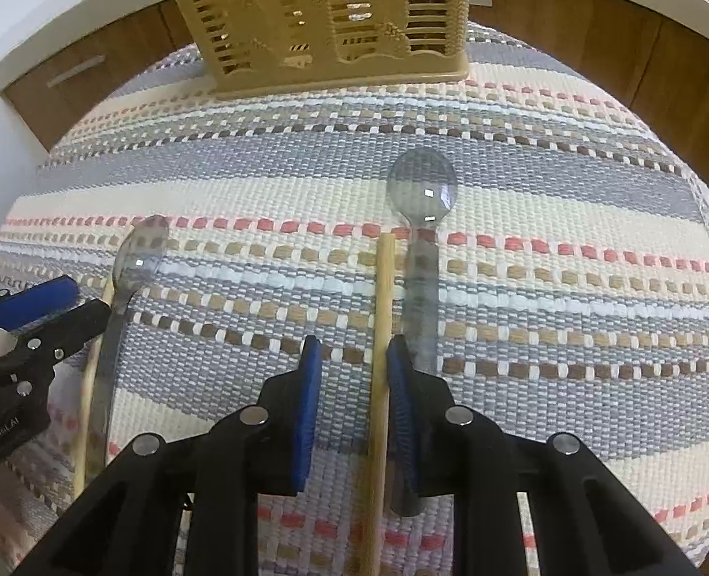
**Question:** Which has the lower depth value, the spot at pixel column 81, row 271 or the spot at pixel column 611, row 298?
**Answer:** spot at pixel column 611, row 298

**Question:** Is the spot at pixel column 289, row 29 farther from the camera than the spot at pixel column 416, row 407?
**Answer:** yep

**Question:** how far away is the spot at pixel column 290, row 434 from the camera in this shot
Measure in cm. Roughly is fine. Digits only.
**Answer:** 8

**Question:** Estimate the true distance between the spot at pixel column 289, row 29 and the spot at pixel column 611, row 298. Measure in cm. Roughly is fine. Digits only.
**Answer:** 23

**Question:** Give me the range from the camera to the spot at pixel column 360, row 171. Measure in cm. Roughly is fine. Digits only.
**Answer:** 17

